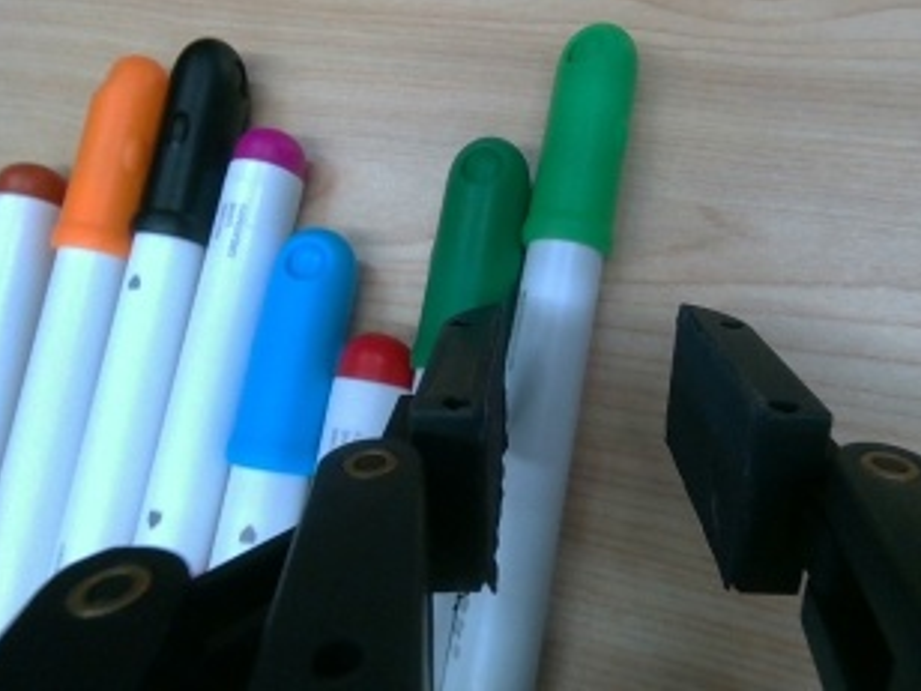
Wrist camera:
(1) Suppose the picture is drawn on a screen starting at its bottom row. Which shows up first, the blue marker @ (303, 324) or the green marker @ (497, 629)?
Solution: The green marker
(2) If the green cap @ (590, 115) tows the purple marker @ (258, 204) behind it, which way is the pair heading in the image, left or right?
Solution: Right
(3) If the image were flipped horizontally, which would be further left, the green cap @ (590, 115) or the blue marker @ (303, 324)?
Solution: The green cap
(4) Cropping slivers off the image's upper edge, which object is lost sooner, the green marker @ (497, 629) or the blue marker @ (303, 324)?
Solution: The blue marker
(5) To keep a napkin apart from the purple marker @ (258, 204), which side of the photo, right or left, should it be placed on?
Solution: Right
